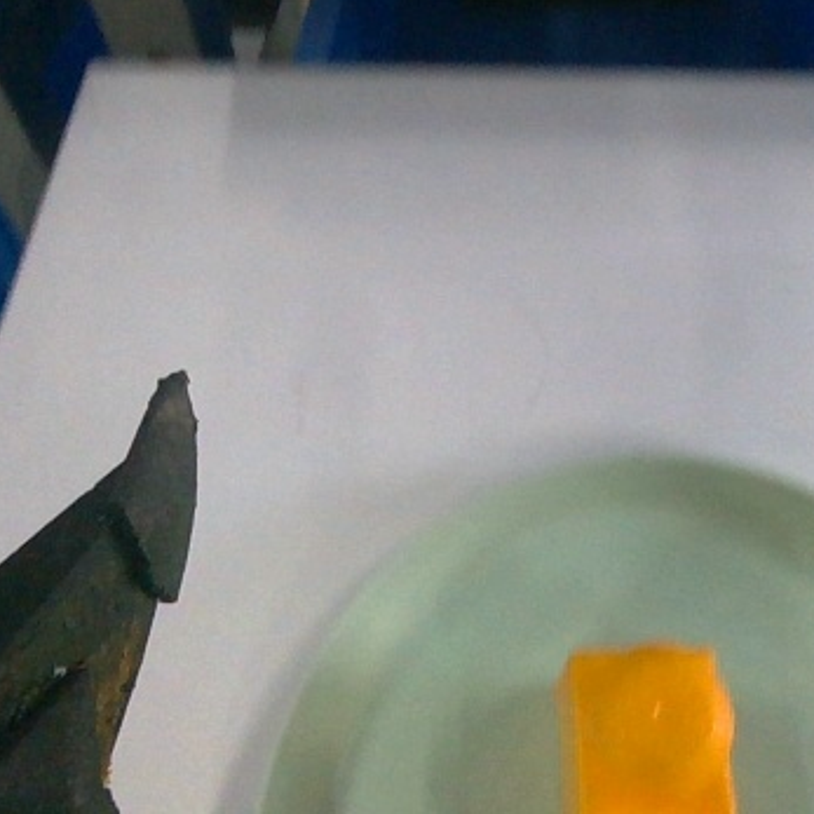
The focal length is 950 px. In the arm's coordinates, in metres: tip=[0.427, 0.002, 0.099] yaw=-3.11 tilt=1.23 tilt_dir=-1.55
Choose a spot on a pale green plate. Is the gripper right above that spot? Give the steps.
Pale green plate: pixel (449, 676)
Going straight down, the gripper lands at: (529, 784)
Error right in the picture ≈ -0.019 m
Error up in the picture ≈ 0.024 m
Picture right, in the arm's axes = (cos(yaw), sin(yaw)) = (cos(-3.11), sin(-3.11)) = (-1.000, -0.032)
Picture up, in the arm's axes = (-sin(yaw), cos(yaw)) = (0.032, -1.000)
Move = error right * picture right + error up * picture up = -0.019 * (-1.000, -0.032) + 0.024 * (0.032, -1.000) = (0.020, -0.023) m
New position = tip + move = (0.427, 0.002) + (0.020, -0.023) = (0.447, -0.021) m
Length of the move = sqrt(0.020^2 + (-0.023)^2) = 0.030 m
Lined up (within 0.02 m)? 0.030 >= 0.02, so no
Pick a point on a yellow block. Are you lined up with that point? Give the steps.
Yellow block: pixel (650, 730)
Going straight down, the gripper lands at: (529, 784)
Error right in the picture ≈ 0.021 m
Error up in the picture ≈ -0.002 m
Picture right, in the arm's axes = (cos(yaw), sin(yaw)) = (cos(-3.11), sin(-3.11)) = (-1.000, -0.032)
Picture up, in the arm's axes = (-sin(yaw), cos(yaw)) = (0.032, -1.000)
Move = error right * picture right + error up * picture up = 0.021 * (-1.000, -0.032) + (-0.002) * (0.032, -1.000) = (-0.021, 0.001) m
New position = tip + move = (0.427, 0.002) + (-0.021, 0.001) = (0.406, 0.003) m
Length of the move = sqrt((-0.021)^2 + 0.001^2) = 0.021 m
Lined up (within 0.02 m)? 0.021 >= 0.02, so no
